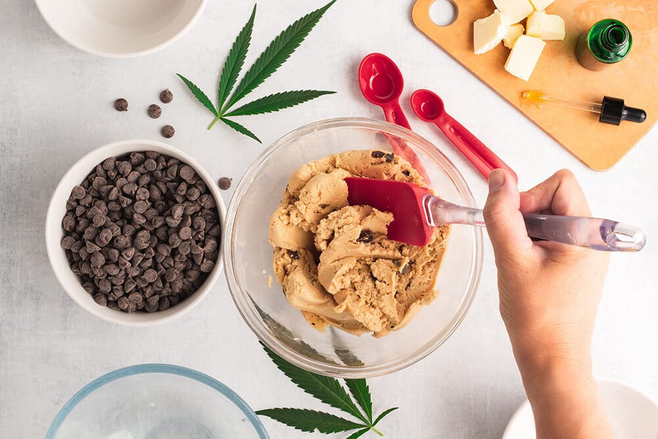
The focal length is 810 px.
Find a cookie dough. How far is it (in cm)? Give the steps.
Position in the image: (351, 249)
Edge pixels: (307, 163), (391, 330)
Span in the image = sqrt((391 - 307)^2 + (330 - 163)^2) = 187 px
True span: about 14.5 cm
Distance from the camera = focal length * true span / span in the image = 810 * 14.5 / 187 = 62.8 cm
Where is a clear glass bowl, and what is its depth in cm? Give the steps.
Position in the image: (290, 319)
Edge pixels: (253, 165), (432, 351)
Span in the image = sqrt((432 - 253)^2 + (351 - 165)^2) = 258 px
True span: about 20.9 cm
Distance from the camera = focal length * true span / span in the image = 810 * 20.9 / 258 = 65.6 cm
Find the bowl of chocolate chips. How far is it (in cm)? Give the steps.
Position in the image: (136, 232)
Edge pixels: (135, 324), (136, 140)
Span in the image = sqrt((136 - 135)^2 + (324 - 140)^2) = 184 px
True span: about 15.3 cm
Distance from the camera = focal length * true span / span in the image = 810 * 15.3 / 184 = 67.4 cm
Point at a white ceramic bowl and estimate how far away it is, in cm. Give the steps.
Position in the image: (58, 233)
Edge pixels: (107, 145), (133, 326)
Span in the image = sqrt((133 - 107)^2 + (326 - 145)^2) = 183 px
True span: about 15.0 cm
Distance from the camera = focal length * true span / span in the image = 810 * 15.0 / 183 = 66.4 cm
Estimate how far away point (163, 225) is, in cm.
67.4
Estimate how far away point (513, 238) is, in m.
0.550
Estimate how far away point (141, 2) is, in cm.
70.8
